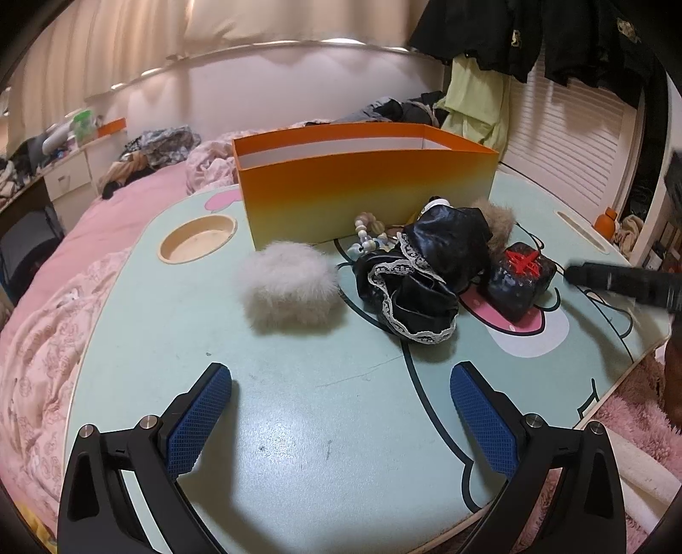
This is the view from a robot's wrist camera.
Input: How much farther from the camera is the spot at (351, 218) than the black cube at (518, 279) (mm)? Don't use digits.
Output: Seventy millimetres
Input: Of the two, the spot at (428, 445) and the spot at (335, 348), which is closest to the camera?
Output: The spot at (428, 445)
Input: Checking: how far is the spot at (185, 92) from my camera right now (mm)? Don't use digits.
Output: Eight hundred ninety-six millimetres
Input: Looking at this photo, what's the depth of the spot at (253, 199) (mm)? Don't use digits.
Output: One hundred sixty-one millimetres
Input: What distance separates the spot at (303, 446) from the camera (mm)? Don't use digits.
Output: Ninety-two millimetres
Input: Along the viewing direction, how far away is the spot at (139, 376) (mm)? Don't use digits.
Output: One hundred ten millimetres
